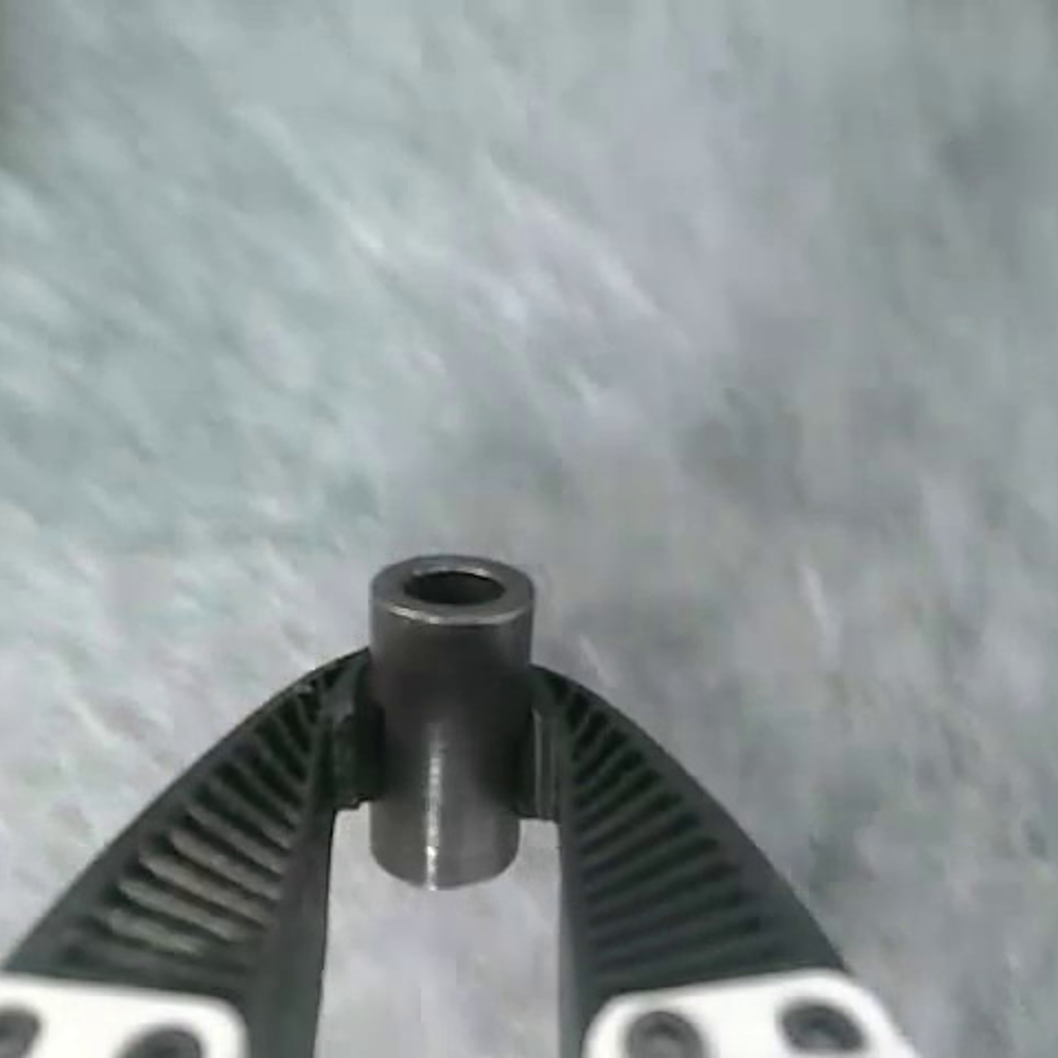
The width across the black sleeve at 446,739 works out to 2 centimetres.
The real-world length of the black sleeve at 446,739 comes to approximately 4 centimetres.
